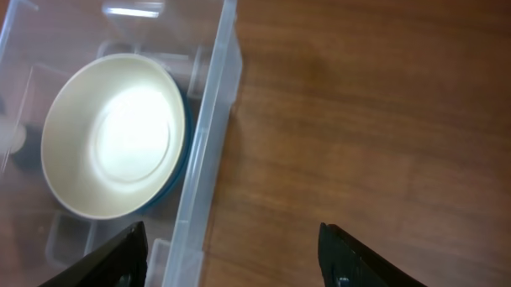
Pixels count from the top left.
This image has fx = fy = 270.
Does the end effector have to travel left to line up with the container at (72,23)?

Yes.

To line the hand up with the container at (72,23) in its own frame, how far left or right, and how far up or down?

The gripper should go 0.235 metres to the left and 0.056 metres up.

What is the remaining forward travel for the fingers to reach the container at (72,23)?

Roughly 0.334 metres ahead of the tips.

